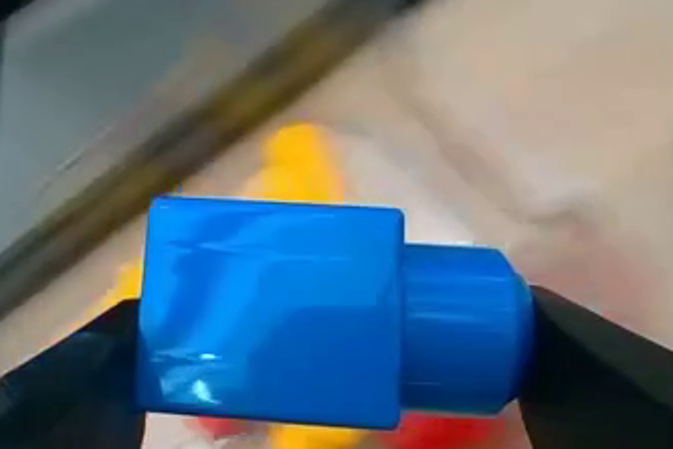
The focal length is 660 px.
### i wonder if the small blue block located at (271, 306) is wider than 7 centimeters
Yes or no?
No

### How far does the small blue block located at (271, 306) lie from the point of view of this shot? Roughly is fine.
Approximately 9 centimeters

